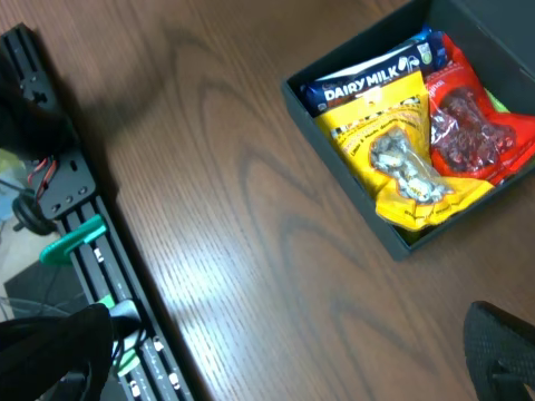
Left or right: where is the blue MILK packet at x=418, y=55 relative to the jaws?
Right.
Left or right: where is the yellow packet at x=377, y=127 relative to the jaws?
Right.
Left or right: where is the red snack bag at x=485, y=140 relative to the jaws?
Right.
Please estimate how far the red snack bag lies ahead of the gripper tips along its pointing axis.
Around 24.2 centimetres.
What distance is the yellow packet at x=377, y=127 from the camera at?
Around 31.9 centimetres.
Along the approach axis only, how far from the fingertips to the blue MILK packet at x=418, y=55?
Around 29.8 centimetres.
